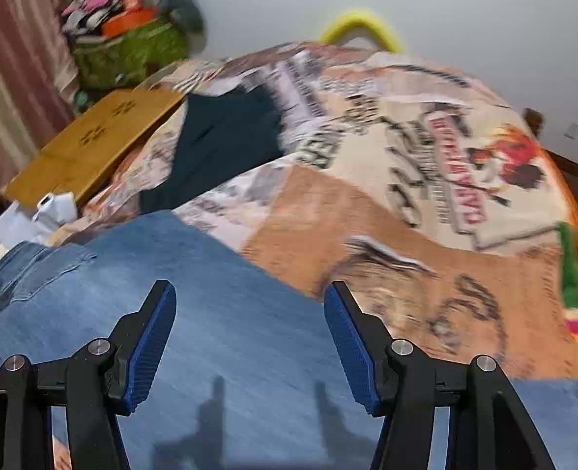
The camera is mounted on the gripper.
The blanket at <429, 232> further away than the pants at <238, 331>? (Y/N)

Y

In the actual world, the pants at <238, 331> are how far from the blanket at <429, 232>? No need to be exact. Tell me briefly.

Estimated: 11 inches.

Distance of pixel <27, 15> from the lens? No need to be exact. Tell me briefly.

About 33 inches from the camera.

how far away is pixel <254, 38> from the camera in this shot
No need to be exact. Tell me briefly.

Roughly 54 inches from the viewpoint.

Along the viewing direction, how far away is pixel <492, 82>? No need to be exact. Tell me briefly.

Around 44 inches.

